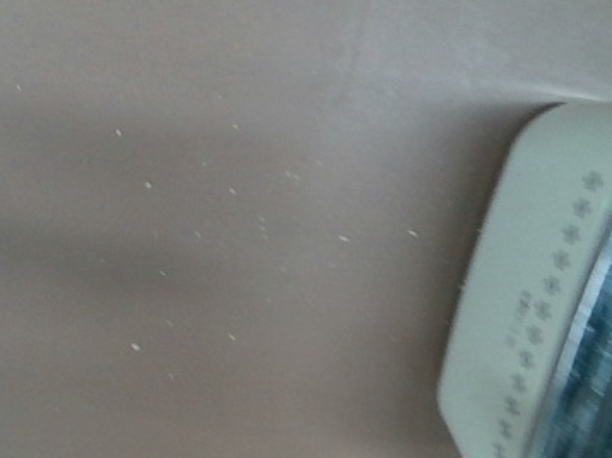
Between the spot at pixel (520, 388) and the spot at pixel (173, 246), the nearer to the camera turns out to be the spot at pixel (520, 388).
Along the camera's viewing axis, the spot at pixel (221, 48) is 45.0 cm out.
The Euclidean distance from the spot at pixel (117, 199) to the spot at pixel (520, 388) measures 29.1 cm.
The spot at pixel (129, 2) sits 44.3 cm from the camera.
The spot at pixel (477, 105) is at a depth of 46.2 cm.
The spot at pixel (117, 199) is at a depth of 46.5 cm.
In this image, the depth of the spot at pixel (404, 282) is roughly 48.2 cm.
